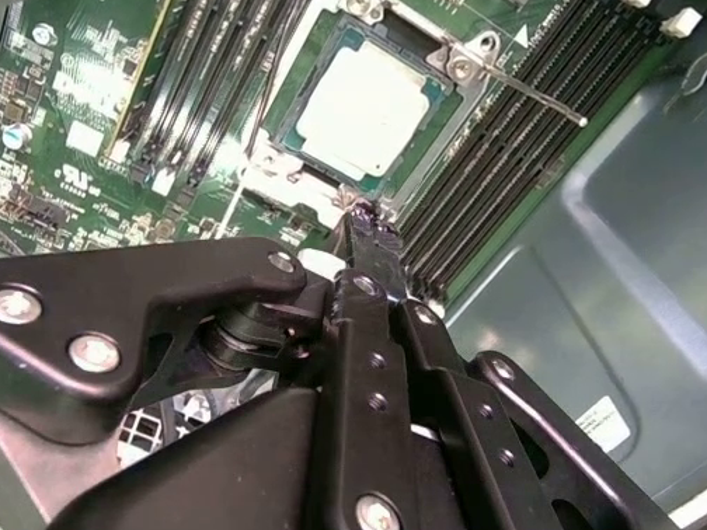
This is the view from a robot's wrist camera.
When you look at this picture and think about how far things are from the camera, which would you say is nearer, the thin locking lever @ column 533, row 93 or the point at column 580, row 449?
the point at column 580, row 449
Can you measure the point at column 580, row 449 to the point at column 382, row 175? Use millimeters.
153 mm
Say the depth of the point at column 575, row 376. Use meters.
0.191 m
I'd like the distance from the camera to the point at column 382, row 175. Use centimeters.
23.7 cm
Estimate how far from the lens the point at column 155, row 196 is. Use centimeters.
24.4 cm
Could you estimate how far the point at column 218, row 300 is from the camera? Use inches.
3.8 in
